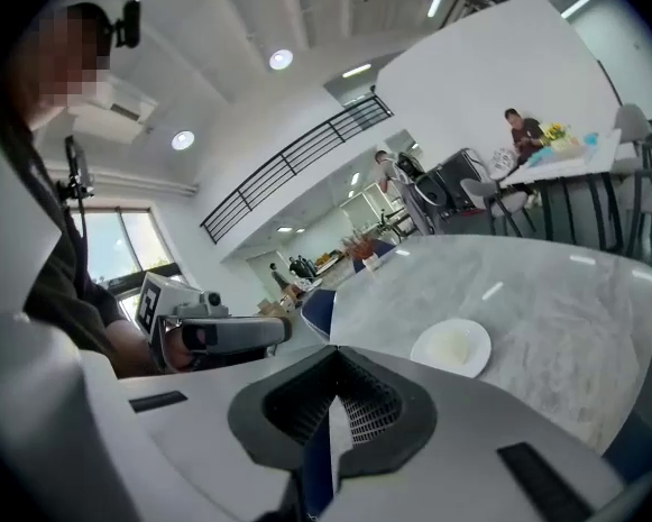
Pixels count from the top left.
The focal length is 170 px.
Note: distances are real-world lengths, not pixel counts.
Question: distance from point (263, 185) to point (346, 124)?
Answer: 8.9 ft

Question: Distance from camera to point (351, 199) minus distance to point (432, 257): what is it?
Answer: 18.6 ft

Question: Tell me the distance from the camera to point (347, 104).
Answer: 12.1 ft

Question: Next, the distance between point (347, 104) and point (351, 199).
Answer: 10.6 ft

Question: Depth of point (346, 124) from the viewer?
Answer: 12.2 ft

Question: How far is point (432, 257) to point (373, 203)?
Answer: 20.5 ft

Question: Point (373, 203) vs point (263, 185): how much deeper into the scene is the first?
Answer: 7.0 ft

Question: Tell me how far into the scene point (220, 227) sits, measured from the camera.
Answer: 14.5 ft

